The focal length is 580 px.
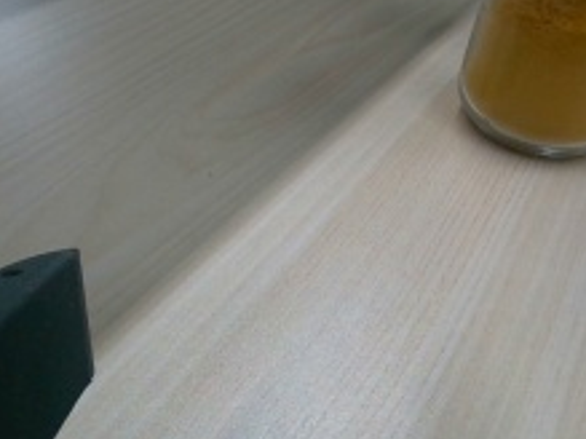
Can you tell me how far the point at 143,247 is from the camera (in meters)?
0.217

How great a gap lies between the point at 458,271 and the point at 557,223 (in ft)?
0.173

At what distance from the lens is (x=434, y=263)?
0.213 meters

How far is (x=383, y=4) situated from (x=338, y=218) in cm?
22.0

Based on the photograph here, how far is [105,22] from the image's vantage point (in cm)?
36.0

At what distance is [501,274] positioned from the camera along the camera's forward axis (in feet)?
0.685

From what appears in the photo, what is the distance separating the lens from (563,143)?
0.249 meters

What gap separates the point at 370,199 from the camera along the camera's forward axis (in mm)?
239

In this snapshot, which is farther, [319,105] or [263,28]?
[263,28]

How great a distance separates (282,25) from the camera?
1.192 ft

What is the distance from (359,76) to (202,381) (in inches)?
7.92

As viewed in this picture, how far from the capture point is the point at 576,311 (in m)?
0.197

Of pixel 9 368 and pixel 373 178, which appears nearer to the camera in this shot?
pixel 9 368

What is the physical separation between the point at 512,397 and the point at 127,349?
11.9cm

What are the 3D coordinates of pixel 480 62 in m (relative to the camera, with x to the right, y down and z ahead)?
(0.082, -0.069, 0.253)

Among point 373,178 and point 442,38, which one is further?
point 442,38

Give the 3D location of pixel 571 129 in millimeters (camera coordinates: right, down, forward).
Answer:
(118, -38, 243)

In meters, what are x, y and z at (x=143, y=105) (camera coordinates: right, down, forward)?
(-0.074, -0.056, 0.290)

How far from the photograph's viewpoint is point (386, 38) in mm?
352

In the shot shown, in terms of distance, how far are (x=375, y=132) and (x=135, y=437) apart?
175mm

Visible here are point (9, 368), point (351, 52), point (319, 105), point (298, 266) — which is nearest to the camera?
point (9, 368)

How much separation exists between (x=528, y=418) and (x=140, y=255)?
0.141m

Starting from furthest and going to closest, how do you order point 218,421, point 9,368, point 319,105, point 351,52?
point 351,52
point 319,105
point 218,421
point 9,368
